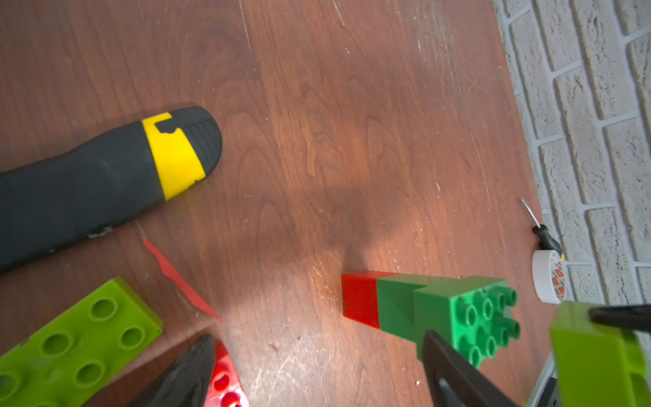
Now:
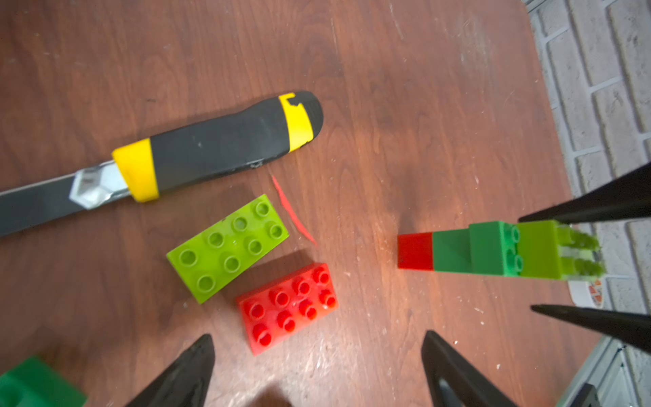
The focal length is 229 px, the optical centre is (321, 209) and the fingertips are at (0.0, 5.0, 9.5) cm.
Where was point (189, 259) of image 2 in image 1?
out of view
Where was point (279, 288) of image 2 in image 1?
out of view
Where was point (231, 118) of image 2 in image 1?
[44, 168]
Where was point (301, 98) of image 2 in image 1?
[182, 120]
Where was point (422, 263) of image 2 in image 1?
[368, 315]
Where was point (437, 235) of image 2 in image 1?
[381, 285]
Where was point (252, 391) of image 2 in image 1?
out of view
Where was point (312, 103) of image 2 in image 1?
[200, 124]
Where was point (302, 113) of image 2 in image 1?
[182, 141]
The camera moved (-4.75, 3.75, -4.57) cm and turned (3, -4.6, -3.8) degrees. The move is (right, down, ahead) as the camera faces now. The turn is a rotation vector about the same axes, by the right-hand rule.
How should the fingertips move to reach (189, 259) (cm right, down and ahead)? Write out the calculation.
Same point in image 1: out of view, so can't triangulate
Estimated depth ~ 12.5 cm
Right of the camera = (x - centre x) * depth / focal length = (189 - 321) * 12.5 / 229 = -7.2 cm
Down from the camera = (y - centre y) * depth / focal length = (259 - 209) * 12.5 / 229 = 2.7 cm
Offset = (right, down, depth) - fingertips = (-7.2, 2.7, 12.5) - (0.0, 5.0, 9.5) = (-7.2, -2.3, 3.0) cm
Between the fingers? no
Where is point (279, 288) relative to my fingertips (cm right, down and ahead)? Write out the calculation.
Same point in image 1: out of view, so can't triangulate
Estimated depth ~ 14.5 cm
Right of the camera ~ -2.7 cm
Down from the camera ~ 4.7 cm
Offset = (right, down, depth) - fingertips = (-2.7, 4.7, 14.5) - (0.0, 5.0, 9.5) = (-2.7, -0.3, 5.0) cm
Between the fingers? no
